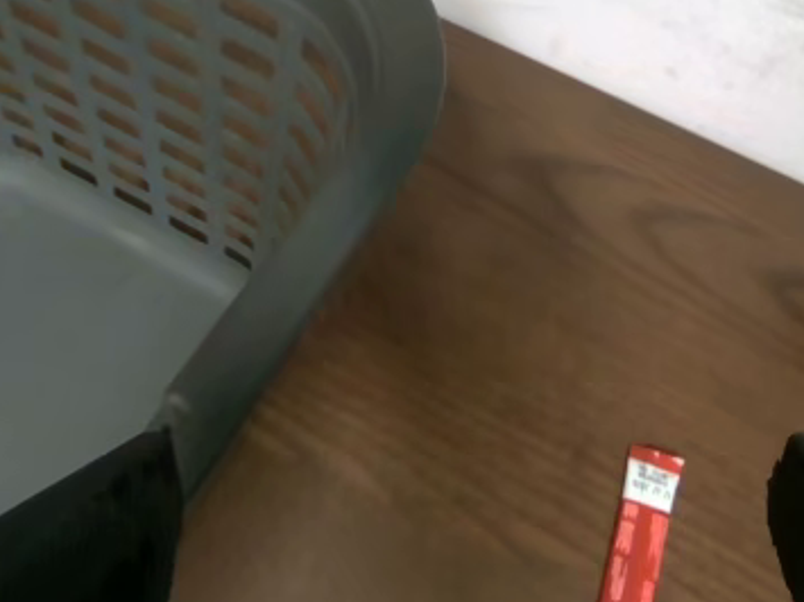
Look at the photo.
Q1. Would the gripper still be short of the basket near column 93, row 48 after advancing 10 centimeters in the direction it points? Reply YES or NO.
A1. YES.

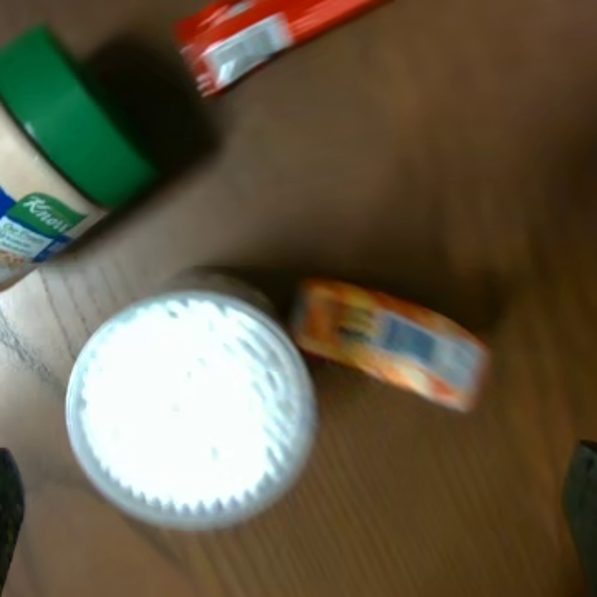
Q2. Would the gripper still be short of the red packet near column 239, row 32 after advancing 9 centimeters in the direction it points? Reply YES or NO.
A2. YES.

